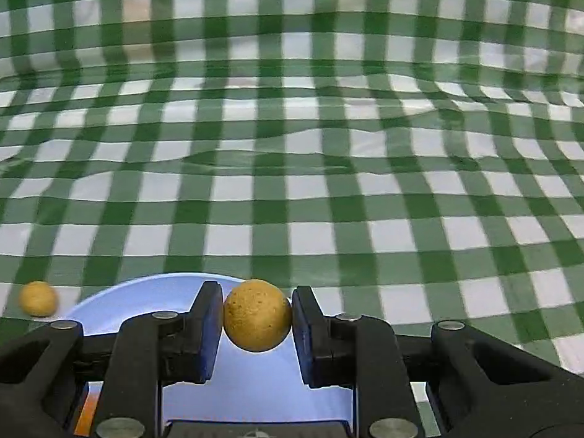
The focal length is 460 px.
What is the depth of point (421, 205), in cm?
37.1
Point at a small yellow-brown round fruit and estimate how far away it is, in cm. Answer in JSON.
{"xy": [256, 309], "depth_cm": 13.3}
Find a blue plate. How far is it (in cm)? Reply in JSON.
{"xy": [253, 388], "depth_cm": 25.4}
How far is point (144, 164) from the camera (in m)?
0.42
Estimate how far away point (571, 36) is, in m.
0.49
